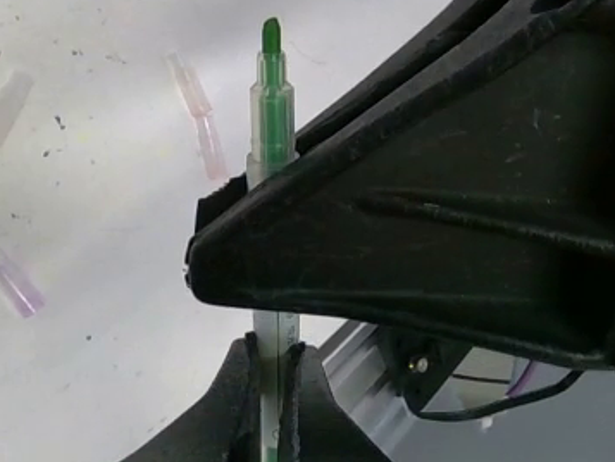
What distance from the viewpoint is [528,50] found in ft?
0.344

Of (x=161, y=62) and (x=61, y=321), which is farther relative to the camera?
(x=161, y=62)

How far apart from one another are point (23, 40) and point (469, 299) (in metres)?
0.245

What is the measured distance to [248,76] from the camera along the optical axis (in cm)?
38.1

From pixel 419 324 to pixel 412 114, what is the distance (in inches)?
1.60

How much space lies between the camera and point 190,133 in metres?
0.352

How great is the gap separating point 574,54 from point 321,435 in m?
0.071

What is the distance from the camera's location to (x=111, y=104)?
322 millimetres

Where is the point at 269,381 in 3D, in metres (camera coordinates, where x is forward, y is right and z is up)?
(0.115, -0.007, -0.026)

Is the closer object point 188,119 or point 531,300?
point 531,300

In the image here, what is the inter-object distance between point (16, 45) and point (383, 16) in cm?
25.6

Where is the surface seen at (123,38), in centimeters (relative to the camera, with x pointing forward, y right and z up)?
(32.8, -8.8, 9.1)

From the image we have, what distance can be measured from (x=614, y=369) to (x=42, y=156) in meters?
0.252

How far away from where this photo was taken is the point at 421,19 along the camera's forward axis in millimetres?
497

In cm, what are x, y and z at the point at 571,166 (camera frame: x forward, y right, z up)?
(11.7, 4.5, 1.1)

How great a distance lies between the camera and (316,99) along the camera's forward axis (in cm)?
41.8

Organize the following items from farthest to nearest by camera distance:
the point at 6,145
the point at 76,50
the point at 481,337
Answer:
the point at 76,50, the point at 6,145, the point at 481,337

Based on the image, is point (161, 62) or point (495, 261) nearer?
point (495, 261)

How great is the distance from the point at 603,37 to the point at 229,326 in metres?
0.285

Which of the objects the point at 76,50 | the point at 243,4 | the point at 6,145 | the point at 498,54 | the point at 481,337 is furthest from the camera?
the point at 243,4

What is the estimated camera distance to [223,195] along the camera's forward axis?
5.41 inches

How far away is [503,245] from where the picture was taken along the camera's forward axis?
124 mm

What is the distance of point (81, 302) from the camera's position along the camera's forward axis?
12.02 inches
